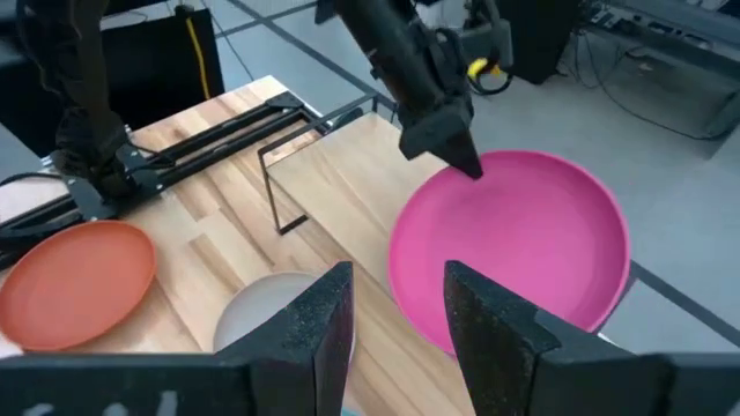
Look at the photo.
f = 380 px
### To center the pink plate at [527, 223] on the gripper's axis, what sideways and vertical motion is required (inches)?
right: 6.0 inches, down: 3.6 inches

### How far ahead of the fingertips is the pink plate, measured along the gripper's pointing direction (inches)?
10.1 inches

